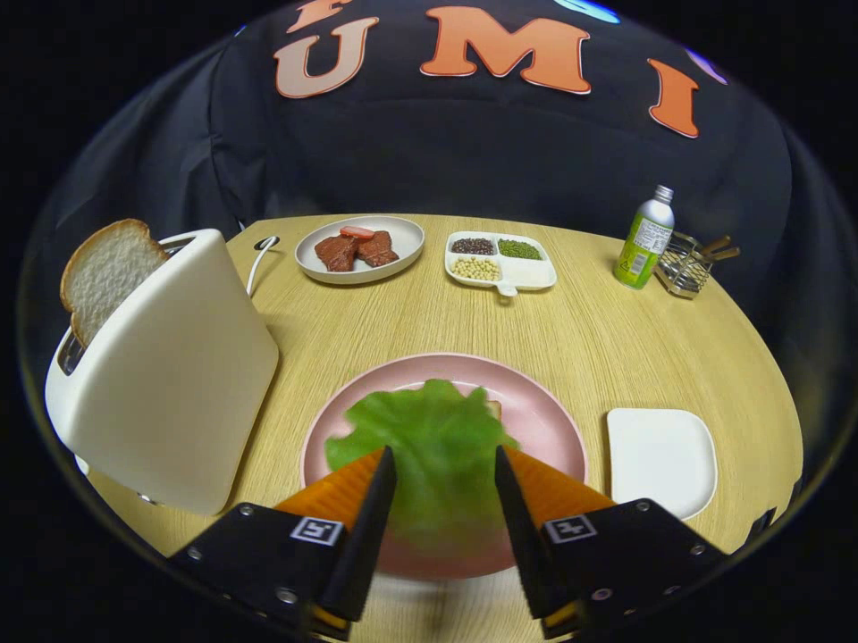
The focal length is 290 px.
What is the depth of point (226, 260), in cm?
16.1
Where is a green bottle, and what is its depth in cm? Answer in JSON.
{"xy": [645, 239], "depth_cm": 33.8}
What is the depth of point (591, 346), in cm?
30.6
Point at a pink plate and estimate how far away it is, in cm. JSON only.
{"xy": [545, 406], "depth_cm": 21.8}
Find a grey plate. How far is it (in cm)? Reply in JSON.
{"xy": [402, 241], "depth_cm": 46.0}
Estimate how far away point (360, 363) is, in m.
0.28
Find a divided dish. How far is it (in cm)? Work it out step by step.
Pixel: (532, 272)
Endpoints: (444, 259), (555, 270)
Span in the image = √((555 - 444)² + (270 - 259)²) = 112 px
True span ≈ 16.4 cm
Depth = focal length × true span / span in the image = 290 × 16.4 / 112 = 42.5 cm
